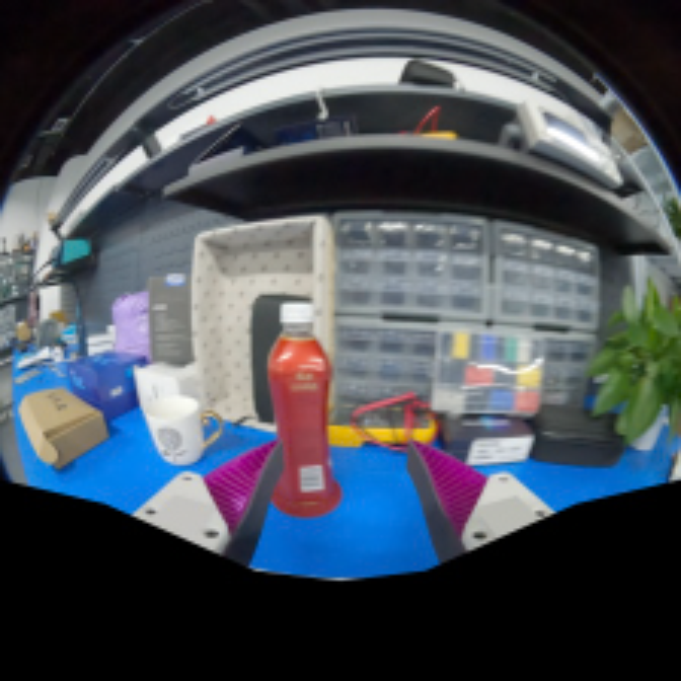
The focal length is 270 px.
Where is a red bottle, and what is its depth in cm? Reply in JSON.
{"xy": [299, 369], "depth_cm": 22.6}
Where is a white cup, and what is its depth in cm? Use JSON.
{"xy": [174, 421], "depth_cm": 27.8}
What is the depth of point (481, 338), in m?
0.38
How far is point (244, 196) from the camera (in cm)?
47.7
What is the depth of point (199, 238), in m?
0.41
